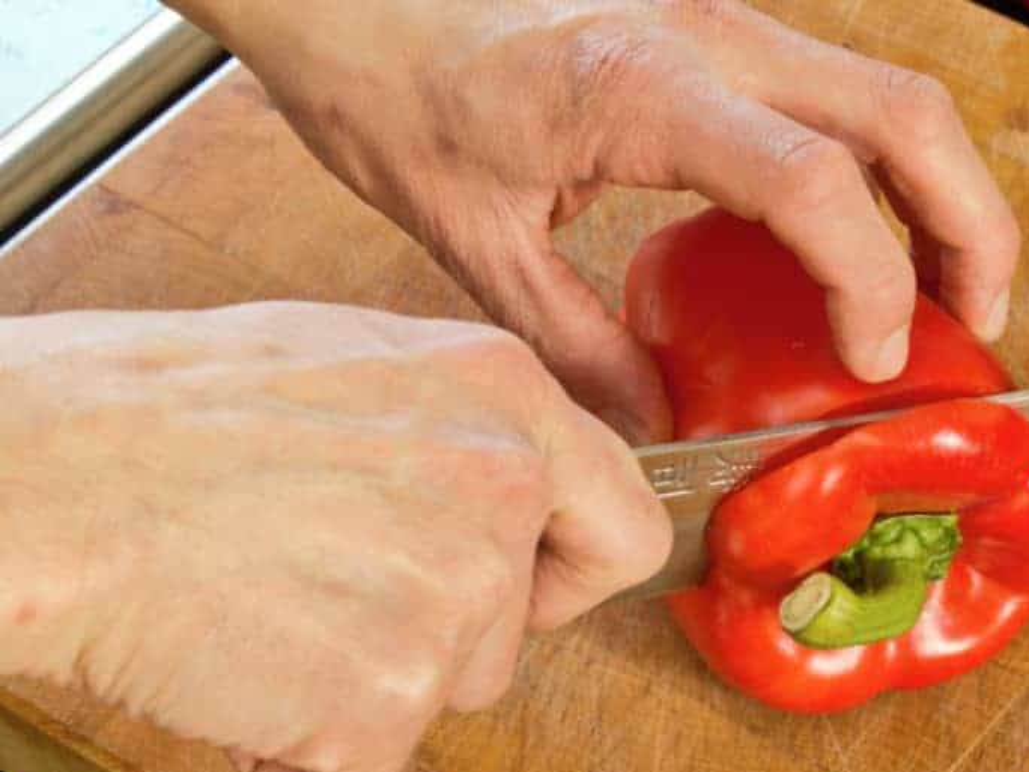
Is the point at [229, 590] or is the red bell pepper at pixel [855, 500] the farther one from the camera?
[A] the red bell pepper at pixel [855, 500]
[B] the point at [229, 590]
-> A
Identify whichever of the point at [247, 530] and the point at [825, 357] lies farther from the camera.
[A] the point at [825, 357]
[B] the point at [247, 530]
-> A
Depth estimate for the green pepper stem at pixel [873, 584], please.
[A] 19 in
[B] 29 in
-> B
Report the depth value at the point at [488, 127].
[A] 63 in
[B] 42 in
[C] 28 in
-> C
Measure how far the green pepper stem at pixel [873, 584] and the red bell pepper at pixel [855, 500] are from each other. Roughly is fine.
-> 1 in
